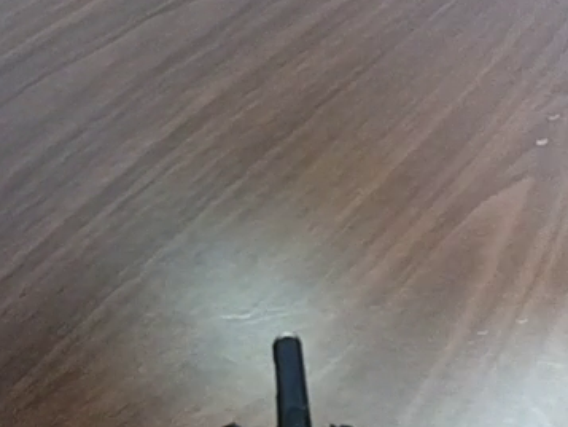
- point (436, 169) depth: 25.5 centimetres
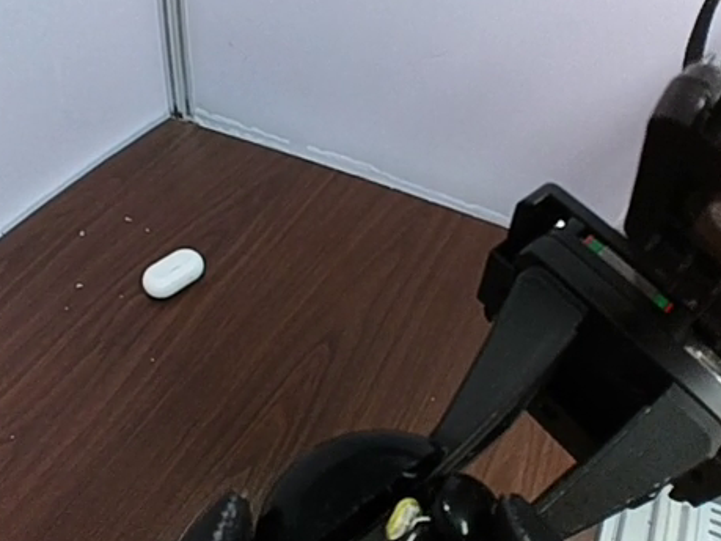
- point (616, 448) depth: 10.3 centimetres
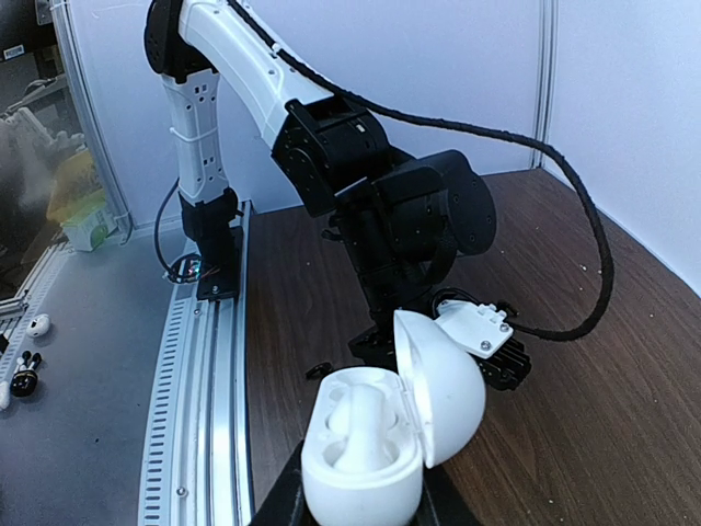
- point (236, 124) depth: 68.8 centimetres
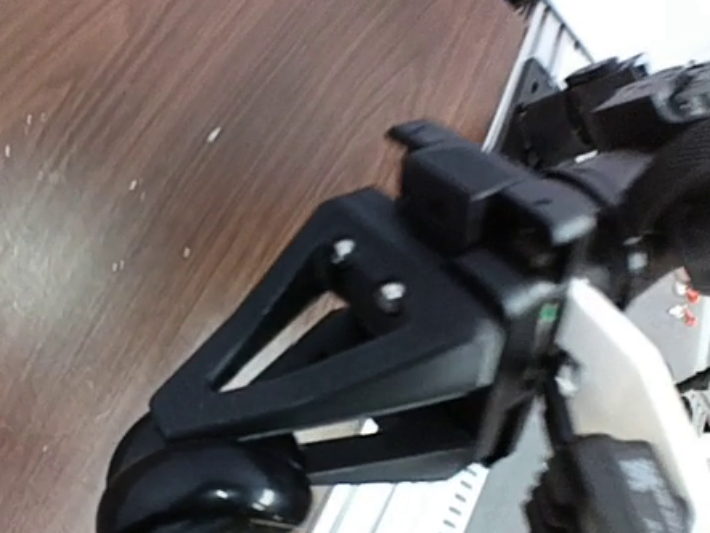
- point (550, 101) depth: 43.9 centimetres
